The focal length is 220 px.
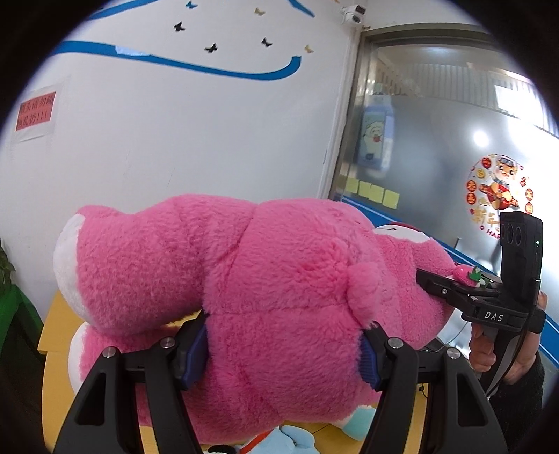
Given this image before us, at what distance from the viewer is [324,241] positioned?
0.09 metres

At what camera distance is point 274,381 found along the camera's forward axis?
78mm

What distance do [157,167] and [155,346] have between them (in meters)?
0.74

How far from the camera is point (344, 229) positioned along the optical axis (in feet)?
0.34

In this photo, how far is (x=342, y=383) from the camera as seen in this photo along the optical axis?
0.08 m

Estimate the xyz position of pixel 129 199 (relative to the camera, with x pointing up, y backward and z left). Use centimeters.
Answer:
(15.1, -62.1, 53.9)

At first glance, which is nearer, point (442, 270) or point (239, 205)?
point (239, 205)

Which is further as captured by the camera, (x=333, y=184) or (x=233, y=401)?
(x=333, y=184)

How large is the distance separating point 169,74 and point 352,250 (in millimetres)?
805

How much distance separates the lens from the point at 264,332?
82mm

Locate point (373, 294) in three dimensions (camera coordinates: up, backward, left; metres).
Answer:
(-0.023, -0.085, -0.040)

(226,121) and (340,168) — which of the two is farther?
(340,168)

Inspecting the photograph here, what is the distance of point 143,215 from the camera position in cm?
9.2

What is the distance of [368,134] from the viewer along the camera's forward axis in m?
0.91

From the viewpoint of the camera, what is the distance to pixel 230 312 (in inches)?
3.41

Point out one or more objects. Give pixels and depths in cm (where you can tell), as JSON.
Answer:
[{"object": "worktop", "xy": [52, 353]}, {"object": "plush bear", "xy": [280, 279], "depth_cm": 8.5}]

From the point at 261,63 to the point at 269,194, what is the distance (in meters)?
0.57
